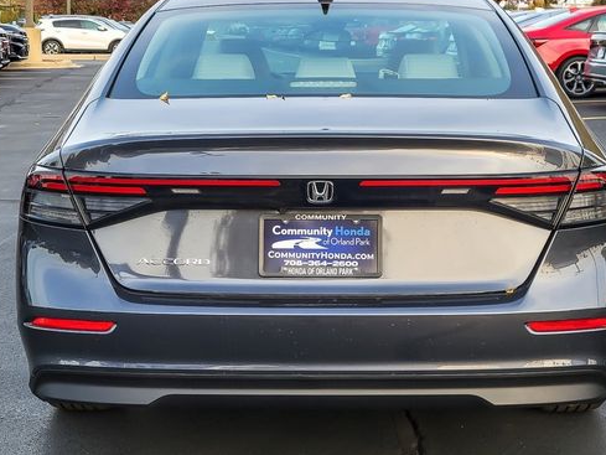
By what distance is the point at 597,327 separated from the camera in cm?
322

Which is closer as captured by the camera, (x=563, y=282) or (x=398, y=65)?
(x=563, y=282)

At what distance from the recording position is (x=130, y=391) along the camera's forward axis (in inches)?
127

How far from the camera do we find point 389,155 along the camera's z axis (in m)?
3.12

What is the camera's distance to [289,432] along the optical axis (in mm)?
3988

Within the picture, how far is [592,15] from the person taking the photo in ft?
59.7

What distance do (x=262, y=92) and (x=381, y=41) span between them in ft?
2.35

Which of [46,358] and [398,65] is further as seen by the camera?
[398,65]

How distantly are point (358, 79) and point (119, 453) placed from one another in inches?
60.7

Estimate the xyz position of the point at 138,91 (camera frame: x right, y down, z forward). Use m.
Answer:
(-0.57, -0.47, 3.79)

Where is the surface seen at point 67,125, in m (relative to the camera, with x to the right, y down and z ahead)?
(-0.77, -0.33, 3.61)

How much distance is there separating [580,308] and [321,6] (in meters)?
1.78

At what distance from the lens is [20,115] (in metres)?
16.1

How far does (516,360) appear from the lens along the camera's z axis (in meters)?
3.15

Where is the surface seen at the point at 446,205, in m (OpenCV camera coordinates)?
(0.41, -0.06, 3.13)

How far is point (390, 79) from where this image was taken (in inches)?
153

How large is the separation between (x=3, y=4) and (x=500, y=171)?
79802mm

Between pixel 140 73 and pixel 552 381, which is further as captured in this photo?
pixel 140 73

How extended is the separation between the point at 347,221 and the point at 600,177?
0.78m

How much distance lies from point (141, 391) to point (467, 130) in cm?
122

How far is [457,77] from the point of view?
3.91 meters
